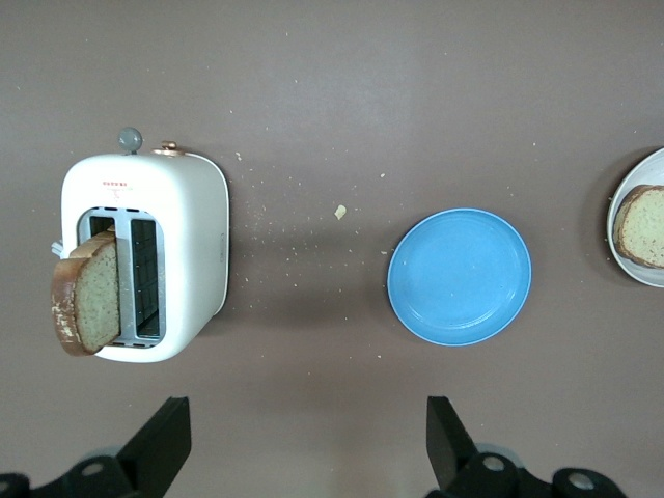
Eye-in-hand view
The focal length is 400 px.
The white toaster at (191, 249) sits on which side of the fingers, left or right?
Left.

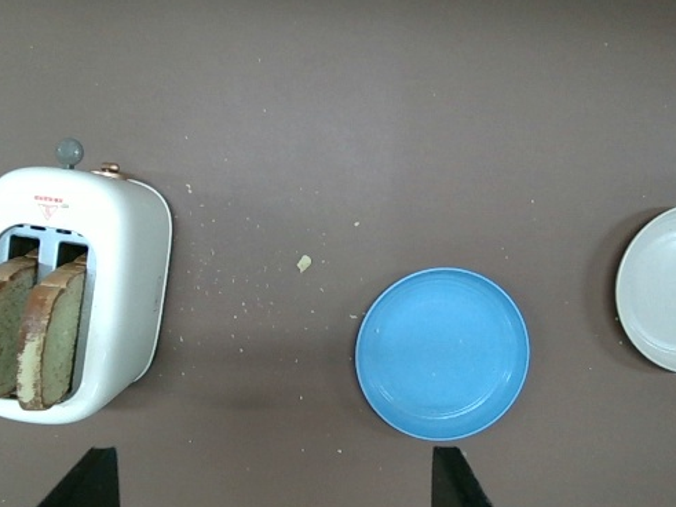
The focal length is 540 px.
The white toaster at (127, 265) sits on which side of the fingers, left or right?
Left.

